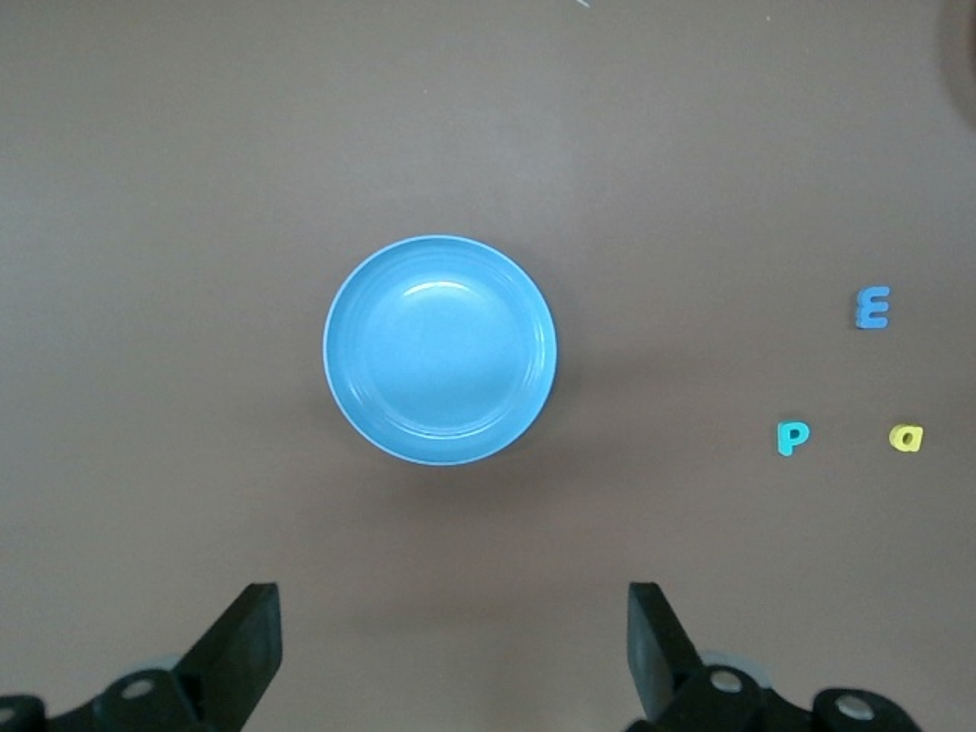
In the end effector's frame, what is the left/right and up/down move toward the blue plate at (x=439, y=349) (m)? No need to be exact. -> 0.04 meters left and 0.05 meters up
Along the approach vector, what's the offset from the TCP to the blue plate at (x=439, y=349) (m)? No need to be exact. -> 0.36 meters
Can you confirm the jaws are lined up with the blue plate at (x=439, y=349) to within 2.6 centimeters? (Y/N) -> N
